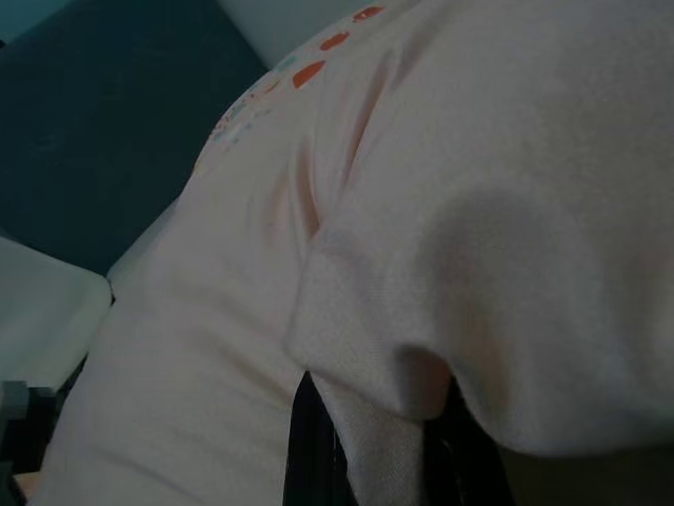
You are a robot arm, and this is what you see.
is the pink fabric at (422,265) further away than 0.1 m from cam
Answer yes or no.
No

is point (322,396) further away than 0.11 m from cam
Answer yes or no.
No

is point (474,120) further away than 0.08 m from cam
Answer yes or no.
No

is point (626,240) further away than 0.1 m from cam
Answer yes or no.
No

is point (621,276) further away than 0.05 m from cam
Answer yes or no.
Yes

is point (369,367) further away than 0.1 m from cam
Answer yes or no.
No

